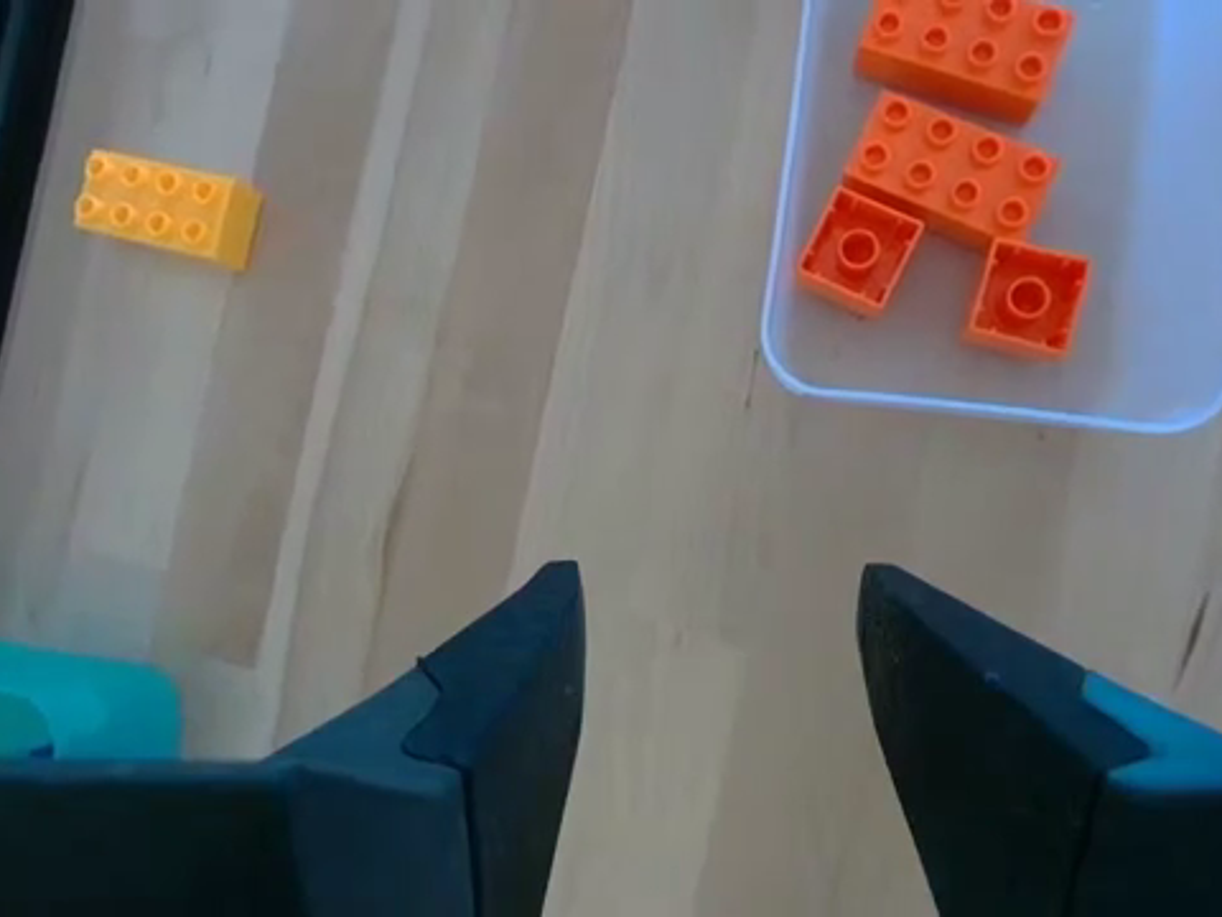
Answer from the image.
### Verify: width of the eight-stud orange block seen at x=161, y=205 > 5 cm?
No.

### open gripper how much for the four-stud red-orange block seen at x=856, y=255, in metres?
Somewhere near 0.032 m.

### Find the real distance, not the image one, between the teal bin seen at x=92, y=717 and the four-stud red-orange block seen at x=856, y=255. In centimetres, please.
It comes to 30.5 cm.

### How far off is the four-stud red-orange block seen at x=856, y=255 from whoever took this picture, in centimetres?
It's 28.3 cm away.

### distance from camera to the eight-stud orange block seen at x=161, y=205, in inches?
Close to 12.6 in.

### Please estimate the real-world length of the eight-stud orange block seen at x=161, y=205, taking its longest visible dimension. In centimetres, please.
around 6.7 cm

